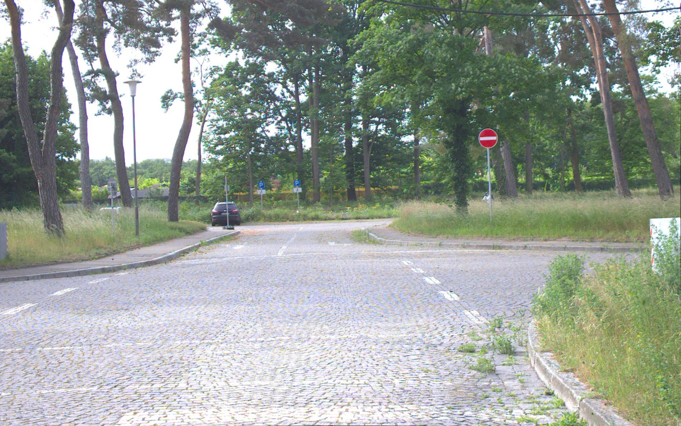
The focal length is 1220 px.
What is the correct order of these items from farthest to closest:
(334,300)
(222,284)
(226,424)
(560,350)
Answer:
(222,284) > (334,300) > (560,350) > (226,424)

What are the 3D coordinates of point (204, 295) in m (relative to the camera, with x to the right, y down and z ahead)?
(-2.06, 1.33, 18.69)

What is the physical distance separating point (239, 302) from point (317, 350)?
18.3 ft

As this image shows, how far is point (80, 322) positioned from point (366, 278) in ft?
24.1

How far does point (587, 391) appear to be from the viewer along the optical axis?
28.4ft

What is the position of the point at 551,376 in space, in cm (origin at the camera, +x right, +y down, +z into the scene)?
(172, 134, 979)

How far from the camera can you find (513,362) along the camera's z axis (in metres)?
10.9

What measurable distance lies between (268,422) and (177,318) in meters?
7.33

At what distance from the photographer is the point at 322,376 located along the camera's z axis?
10.2 metres

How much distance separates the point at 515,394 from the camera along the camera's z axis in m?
9.49

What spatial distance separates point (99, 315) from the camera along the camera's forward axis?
53.5ft

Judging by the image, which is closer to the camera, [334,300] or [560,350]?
[560,350]

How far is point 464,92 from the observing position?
38.7 meters

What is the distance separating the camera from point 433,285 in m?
19.4

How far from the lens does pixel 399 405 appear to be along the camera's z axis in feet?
28.5

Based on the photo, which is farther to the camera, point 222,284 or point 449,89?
point 449,89

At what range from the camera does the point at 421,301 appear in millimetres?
16981

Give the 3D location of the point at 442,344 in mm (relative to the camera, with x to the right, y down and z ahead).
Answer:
(1036, 1336, 12052)

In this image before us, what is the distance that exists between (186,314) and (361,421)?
7.80 meters

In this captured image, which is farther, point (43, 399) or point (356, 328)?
point (356, 328)

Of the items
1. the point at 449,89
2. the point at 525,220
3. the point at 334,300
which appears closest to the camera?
the point at 334,300

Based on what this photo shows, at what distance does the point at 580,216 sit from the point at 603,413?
2660 centimetres

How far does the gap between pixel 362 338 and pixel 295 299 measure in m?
4.92
